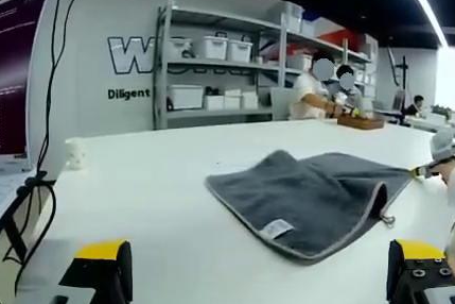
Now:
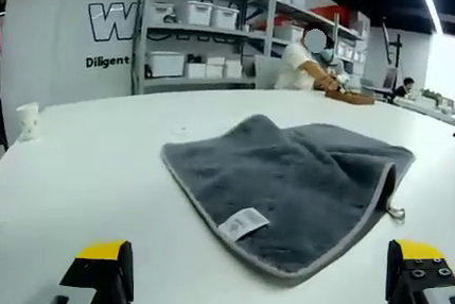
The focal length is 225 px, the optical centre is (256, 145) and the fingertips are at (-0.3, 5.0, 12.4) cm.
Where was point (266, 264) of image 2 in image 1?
[294, 250]
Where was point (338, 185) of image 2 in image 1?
[342, 201]
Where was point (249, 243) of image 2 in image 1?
[282, 240]
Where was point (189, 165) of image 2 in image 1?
[230, 191]
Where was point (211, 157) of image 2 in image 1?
[246, 185]
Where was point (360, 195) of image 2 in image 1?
[358, 207]
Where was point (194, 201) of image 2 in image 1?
[239, 215]
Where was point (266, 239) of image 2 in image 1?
[292, 237]
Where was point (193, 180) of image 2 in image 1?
[236, 202]
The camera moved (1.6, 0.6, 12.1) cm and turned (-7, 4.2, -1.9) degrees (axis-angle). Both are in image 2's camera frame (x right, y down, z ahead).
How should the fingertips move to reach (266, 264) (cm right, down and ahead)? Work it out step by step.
Match in image 1: (294, 250)
Lens distortion: too large to triangulate
Depth ≈ 17.9 cm
Right of the camera ≈ 0.9 cm
Down from the camera ≈ 10.5 cm
Offset = (right, down, depth) − fingertips = (0.9, 10.5, 17.9) − (-0.3, 5.0, 12.4) = (1.2, 5.5, 5.5) cm
If I closed now, would that point be between the fingertips? no
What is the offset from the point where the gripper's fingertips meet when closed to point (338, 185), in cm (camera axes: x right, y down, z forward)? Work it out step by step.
Match in image 1: (342, 201)
Lens distortion: too large to triangulate
Depth ≈ 30.4 cm
Right of the camera ≈ 11.8 cm
Down from the camera ≈ 5.7 cm
Offset = (right, down, depth) − fingertips = (11.8, 5.7, 30.4) − (-0.3, 5.0, 12.4) = (12.1, 0.7, 18.0) cm
If I closed now, would that point be between the fingertips? no
